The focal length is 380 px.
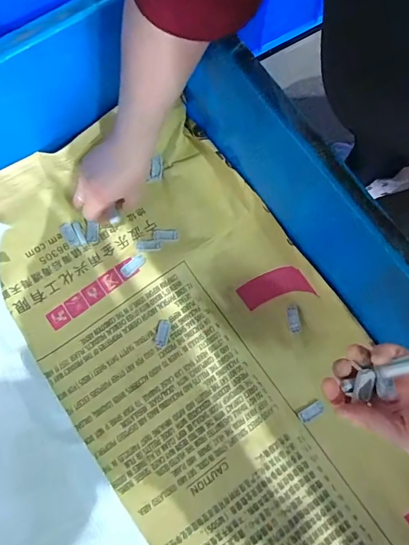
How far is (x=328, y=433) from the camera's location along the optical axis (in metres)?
0.48

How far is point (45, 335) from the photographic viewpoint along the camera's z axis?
513 mm

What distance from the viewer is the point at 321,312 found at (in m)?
0.51

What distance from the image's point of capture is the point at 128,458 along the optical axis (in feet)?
1.56

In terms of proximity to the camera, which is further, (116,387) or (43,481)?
(116,387)

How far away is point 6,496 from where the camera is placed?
15.30 inches

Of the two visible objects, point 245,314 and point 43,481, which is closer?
point 43,481

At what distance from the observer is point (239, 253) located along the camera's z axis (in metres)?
0.53

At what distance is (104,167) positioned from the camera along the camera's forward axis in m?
0.44

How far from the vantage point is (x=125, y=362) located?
50.6 centimetres

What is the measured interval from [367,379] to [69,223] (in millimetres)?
438

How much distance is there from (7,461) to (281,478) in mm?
314

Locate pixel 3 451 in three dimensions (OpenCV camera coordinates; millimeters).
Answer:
(-215, 193, 416)

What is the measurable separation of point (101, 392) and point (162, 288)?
0.508 ft

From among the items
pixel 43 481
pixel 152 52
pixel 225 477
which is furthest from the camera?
pixel 225 477

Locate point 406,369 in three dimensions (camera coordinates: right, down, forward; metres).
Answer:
(0.164, 0.079, 0.307)

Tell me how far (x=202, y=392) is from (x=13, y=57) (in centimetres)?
41.6

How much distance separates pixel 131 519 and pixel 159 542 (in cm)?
4.2

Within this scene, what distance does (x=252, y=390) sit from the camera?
0.49 metres

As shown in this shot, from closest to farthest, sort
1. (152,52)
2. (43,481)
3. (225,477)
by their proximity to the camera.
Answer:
(152,52)
(43,481)
(225,477)

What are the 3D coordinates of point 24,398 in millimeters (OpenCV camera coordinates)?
(-218, 153, 471)

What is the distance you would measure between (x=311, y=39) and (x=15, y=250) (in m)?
0.56

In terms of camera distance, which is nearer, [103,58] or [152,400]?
[103,58]
